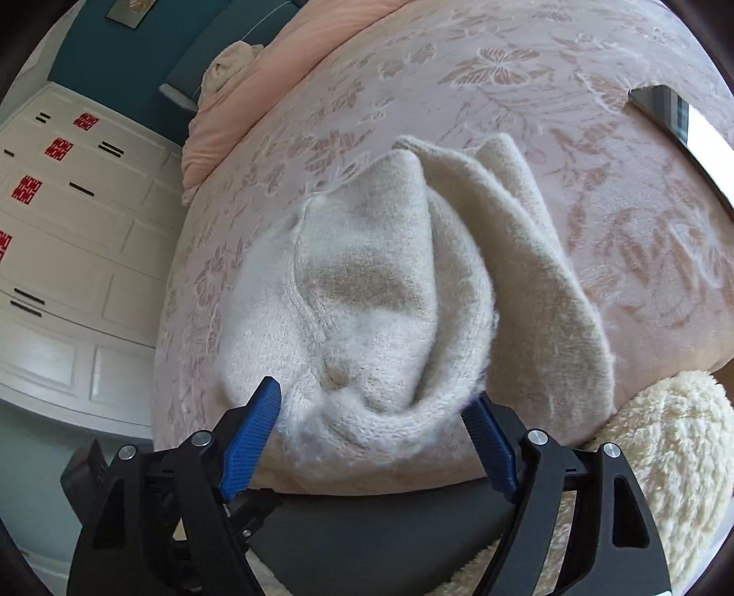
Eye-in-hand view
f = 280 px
Could you check if the pink duvet at (275,77) is closer to the camera than 30 cm? True or false? Answer: False.
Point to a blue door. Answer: Not visible.
How far does the camera sit from point (319,439)? Answer: 11.8 cm.
